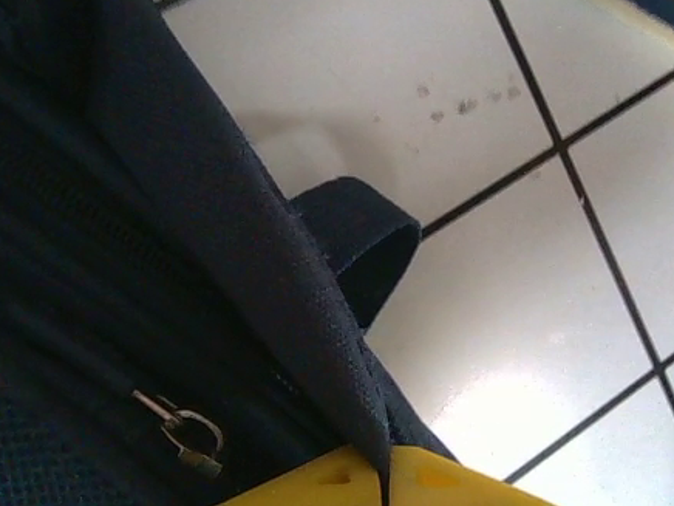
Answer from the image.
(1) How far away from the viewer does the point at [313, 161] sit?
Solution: 19.4 centimetres from the camera.
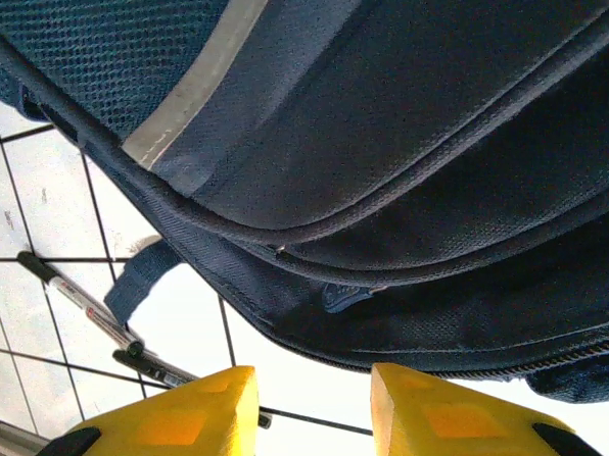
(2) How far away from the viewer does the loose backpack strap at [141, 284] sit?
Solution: 27.5 centimetres from the camera.
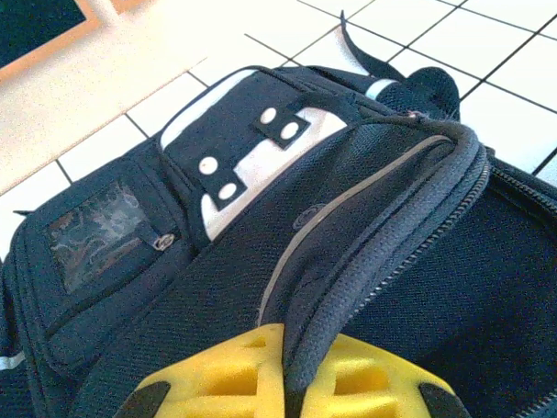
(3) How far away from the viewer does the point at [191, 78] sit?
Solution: 47.5 centimetres from the camera.
